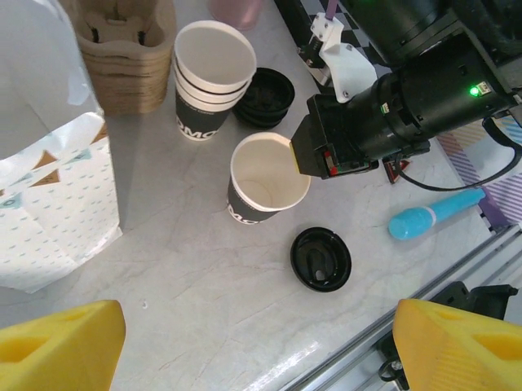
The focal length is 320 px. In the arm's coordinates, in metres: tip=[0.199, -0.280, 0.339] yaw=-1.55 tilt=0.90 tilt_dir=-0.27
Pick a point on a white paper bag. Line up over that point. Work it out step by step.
White paper bag: pixel (50, 186)
Where the gripper would land: (165, 325)
Gap right in the picture: about -0.090 m
Gap up in the picture: about 0.073 m
Picture right, in the arm's axes = (cos(yaw), sin(yaw)) = (cos(-1.55), sin(-1.55)) = (0.021, -1.000)
Picture up, in the arm's axes = (-sin(yaw), cos(yaw)) = (1.000, 0.021)
Move = gap right * picture right + gap up * picture up = -0.090 * (0.021, -1.000) + 0.073 * (1.000, 0.021) = (0.071, 0.092) m
New position = tip + move = (0.199, -0.280) + (0.071, 0.092) = (0.270, -0.188) m
Length of the move = sqrt(0.071^2 + 0.092^2) = 0.116 m
Lined up to begin with (within 0.02 m)? 0.116 >= 0.02, so no
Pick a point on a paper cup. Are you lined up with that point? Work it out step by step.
Paper cup: pixel (270, 173)
Where the gripper would land: (165, 325)
Gap right in the picture: about 0.094 m
Gap up in the picture: about 0.164 m
Picture right, in the arm's axes = (cos(yaw), sin(yaw)) = (cos(-1.55), sin(-1.55)) = (0.021, -1.000)
Picture up, in the arm's axes = (-sin(yaw), cos(yaw)) = (1.000, 0.021)
Move = gap right * picture right + gap up * picture up = 0.094 * (0.021, -1.000) + 0.164 * (1.000, 0.021) = (0.166, -0.091) m
New position = tip + move = (0.199, -0.280) + (0.166, -0.091) = (0.365, -0.371) m
Length of the move = sqrt(0.166^2 + (-0.091)^2) = 0.189 m
Lined up (within 0.02 m)? 0.189 >= 0.02, so no
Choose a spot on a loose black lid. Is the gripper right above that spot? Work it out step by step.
Loose black lid: pixel (320, 259)
Where the gripper would land: (165, 325)
Gap right in the picture: about 0.205 m
Gap up in the picture: about 0.087 m
Picture right, in the arm's axes = (cos(yaw), sin(yaw)) = (cos(-1.55), sin(-1.55)) = (0.021, -1.000)
Picture up, in the arm's axes = (-sin(yaw), cos(yaw)) = (1.000, 0.021)
Move = gap right * picture right + gap up * picture up = 0.205 * (0.021, -1.000) + 0.087 * (1.000, 0.021) = (0.091, -0.203) m
New position = tip + move = (0.199, -0.280) + (0.091, -0.203) = (0.290, -0.483) m
Length of the move = sqrt(0.091^2 + (-0.203)^2) = 0.222 m
Lined up (within 0.02 m)? 0.222 >= 0.02, so no
